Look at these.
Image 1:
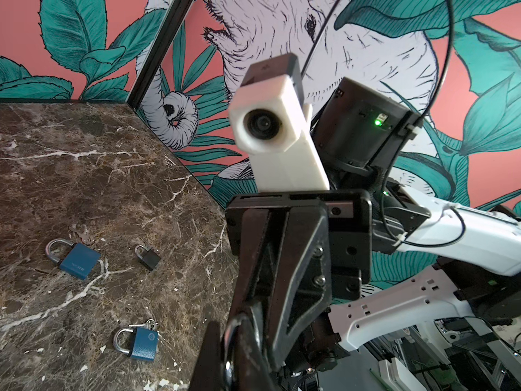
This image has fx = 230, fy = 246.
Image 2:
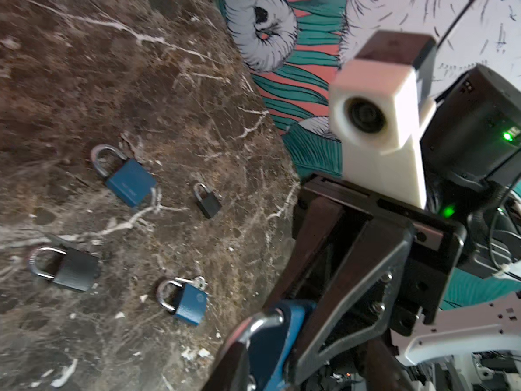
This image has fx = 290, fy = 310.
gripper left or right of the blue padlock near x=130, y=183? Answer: right
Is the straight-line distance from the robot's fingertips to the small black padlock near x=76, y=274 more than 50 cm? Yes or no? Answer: no
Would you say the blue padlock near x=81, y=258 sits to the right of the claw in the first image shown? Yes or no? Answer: no
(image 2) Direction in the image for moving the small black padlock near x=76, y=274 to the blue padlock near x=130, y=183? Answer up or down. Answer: up
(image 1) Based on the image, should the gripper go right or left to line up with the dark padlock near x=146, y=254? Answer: left
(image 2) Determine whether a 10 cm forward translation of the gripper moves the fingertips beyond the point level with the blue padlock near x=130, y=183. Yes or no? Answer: no
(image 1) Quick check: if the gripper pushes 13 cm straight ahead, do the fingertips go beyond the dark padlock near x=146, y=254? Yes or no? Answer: no
